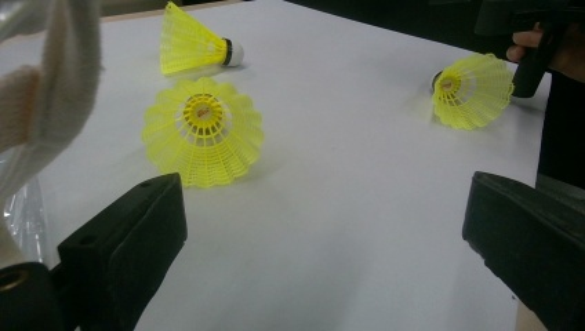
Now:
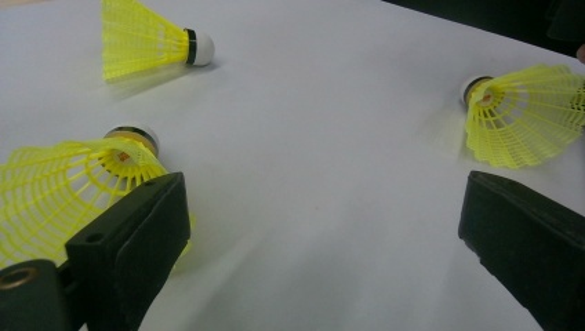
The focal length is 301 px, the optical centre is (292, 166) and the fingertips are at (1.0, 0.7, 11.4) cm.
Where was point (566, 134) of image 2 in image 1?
[501, 103]
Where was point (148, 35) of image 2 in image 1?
[196, 40]
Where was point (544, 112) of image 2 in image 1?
[487, 90]
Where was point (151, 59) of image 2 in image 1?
[198, 59]
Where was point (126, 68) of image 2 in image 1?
[180, 65]
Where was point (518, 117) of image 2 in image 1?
[470, 97]
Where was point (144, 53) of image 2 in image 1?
[193, 54]
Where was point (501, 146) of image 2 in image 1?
[460, 116]
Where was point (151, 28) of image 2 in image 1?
[199, 35]
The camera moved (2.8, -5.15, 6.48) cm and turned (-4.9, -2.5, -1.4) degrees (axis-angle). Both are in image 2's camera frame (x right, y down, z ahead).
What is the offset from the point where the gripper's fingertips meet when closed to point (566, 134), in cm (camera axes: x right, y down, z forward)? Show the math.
Match in image 1: (501, 103)
Lens distortion: small
With the camera's turn undone = (501, 103) rotated by (4.9, 2.5, 1.4) degrees = (528, 79)
Shift in y = 79 - 134 = -55 px
Pixels from centre = 79 - 166 = -87 px
Depth = (focal length * move down - pixels from centre * move ahead) / shift = (301 * (-5.15) - (-87) * 6.48) / (-55) = (-1550.15 - (-563.76)) / (-55) = -986.39 / (-55) = 17.9 cm
Right of the camera ~ 16.5 cm
Down from the camera ~ -1.9 cm
Offset = (right, down, depth) - fingertips = (16.5, -1.9, 17.9) - (1.0, 0.7, 11.4) = (15.5, -2.6, 6.5) cm
Between the fingers? no
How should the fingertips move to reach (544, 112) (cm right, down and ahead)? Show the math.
Match in image 1: (487, 90)
Lens distortion: small
With the camera's turn undone = (487, 90) rotated by (4.9, 2.5, 1.4) degrees = (514, 64)
Shift in y = 64 - 112 = -48 px
Pixels from centre = 64 - 166 = -102 px
Depth = (focal length * move down - pixels from centre * move ahead) / shift = (301 * (-5.15) - (-102) * 6.48) / (-48) = (-1550.15 - (-660.96)) / (-48) = -889.19 / (-48) = 18.5 cm
Right of the camera ~ 15.7 cm
Down from the camera ~ -3.3 cm
Offset = (right, down, depth) - fingertips = (15.7, -3.3, 18.5) - (1.0, 0.7, 11.4) = (14.7, -4.0, 7.1) cm
Between the fingers? no
